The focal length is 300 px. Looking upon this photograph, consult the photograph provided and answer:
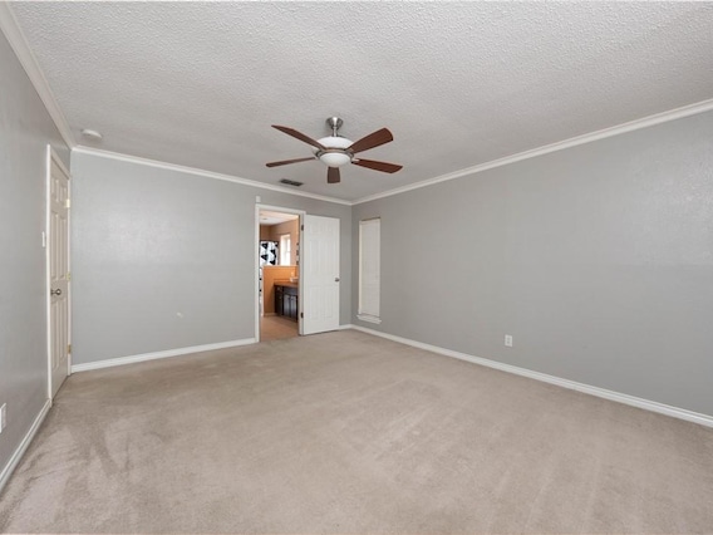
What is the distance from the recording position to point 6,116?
1862 mm

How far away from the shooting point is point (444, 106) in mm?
2430

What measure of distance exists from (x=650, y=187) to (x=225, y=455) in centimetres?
393

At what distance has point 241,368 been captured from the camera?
12.0 ft

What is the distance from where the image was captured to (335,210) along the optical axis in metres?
5.79

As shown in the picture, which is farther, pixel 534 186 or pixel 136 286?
pixel 136 286

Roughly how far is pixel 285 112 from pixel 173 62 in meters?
0.81

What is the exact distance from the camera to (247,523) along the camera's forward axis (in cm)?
148

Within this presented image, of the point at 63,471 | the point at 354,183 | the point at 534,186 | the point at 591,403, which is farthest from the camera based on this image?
the point at 354,183

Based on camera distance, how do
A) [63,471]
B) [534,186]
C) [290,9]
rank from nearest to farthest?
1. [290,9]
2. [63,471]
3. [534,186]

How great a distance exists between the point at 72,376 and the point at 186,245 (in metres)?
1.86

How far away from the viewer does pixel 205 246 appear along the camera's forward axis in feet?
14.6

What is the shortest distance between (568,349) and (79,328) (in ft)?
17.6

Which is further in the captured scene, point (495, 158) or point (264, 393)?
point (495, 158)

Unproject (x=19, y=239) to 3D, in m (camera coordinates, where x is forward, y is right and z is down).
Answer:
(2.05, -2.13, -0.18)

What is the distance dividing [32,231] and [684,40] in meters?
4.37

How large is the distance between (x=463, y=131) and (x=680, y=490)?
9.69ft

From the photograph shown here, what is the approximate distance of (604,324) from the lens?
9.13ft

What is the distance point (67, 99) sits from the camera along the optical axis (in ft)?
8.36

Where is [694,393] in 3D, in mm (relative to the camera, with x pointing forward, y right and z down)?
(2312, 2746, 1020)

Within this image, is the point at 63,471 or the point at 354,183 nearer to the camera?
the point at 63,471

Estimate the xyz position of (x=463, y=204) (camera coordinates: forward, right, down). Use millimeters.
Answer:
(4024, 1466, -859)

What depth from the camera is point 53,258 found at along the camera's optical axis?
9.40 ft
